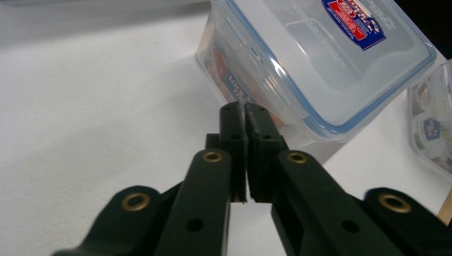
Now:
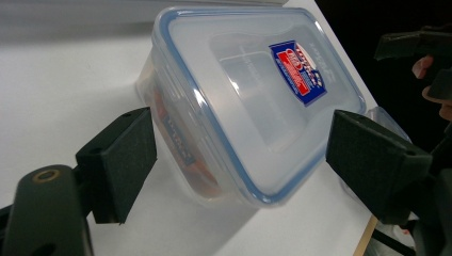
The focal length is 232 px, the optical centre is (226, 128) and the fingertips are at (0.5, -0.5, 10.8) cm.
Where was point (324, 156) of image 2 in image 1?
[391, 96]
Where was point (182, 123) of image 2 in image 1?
[244, 72]
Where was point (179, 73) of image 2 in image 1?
[239, 23]
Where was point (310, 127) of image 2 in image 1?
[371, 70]
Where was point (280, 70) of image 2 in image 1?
[333, 18]
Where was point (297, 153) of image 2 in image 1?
[361, 92]
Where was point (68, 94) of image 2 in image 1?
[144, 65]
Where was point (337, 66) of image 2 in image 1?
[395, 14]
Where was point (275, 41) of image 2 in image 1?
out of view
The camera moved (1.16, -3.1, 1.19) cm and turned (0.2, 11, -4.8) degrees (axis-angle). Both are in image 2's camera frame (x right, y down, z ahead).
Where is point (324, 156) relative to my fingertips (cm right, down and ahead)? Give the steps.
Same point in image 1: (391, 96)
Lens distortion: small
With the camera's turn undone = (391, 96) rotated by (-0.2, -11, 4.8) degrees = (333, 111)
Parallax in y = 111 - 156 = -45 px
Pixels from centre = 111 - 128 = -17 px
Depth = (focal length × move down - pixels from centre × move ahead) / parallax = (232 × (-3.1) - (-17) × 1.19) / (-45) = (-719.2 - (-20.23)) / (-45) = -698.97 / (-45) = 15.5 cm
Right of the camera = (x - centre x) × depth / focal length = (324 - 226) × 15.5 / 232 = 6.5 cm
Down from the camera = (y - centre y) × depth / focal length = (156 - 128) × 15.5 / 232 = 1.9 cm
From the fingertips = (right, down, depth) - fingertips = (6.5, 1.9, 15.5) - (0.5, -0.5, 10.8) = (6.0, 2.4, 4.7) cm
Between the fingers? no
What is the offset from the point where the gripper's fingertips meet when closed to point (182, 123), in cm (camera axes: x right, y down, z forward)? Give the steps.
Same point in image 1: (244, 72)
Lens distortion: small
With the camera's turn undone = (244, 72) rotated by (-0.2, -11, 4.8) degrees = (204, 73)
Parallax in y = 73 - 123 = -50 px
Pixels from centre = 73 - 128 = -55 px
Depth = (focal length × move down - pixels from centre × move ahead) / parallax = (232 × (-3.1) - (-55) × 1.19) / (-50) = (-719.2 - (-65.45)) / (-50) = -653.75 / (-50) = 13.1 cm
Right of the camera = (x - centre x) × depth / focal length = (182 - 226) × 13.1 / 232 = -2.5 cm
Down from the camera = (y - centre y) × depth / focal length = (123 - 128) × 13.1 / 232 = -0.3 cm
From the fingertips = (right, down, depth) - fingertips = (-2.5, -0.3, 13.1) - (0.5, -0.5, 10.8) = (-3.0, 0.2, 2.3) cm
Between the fingers? no
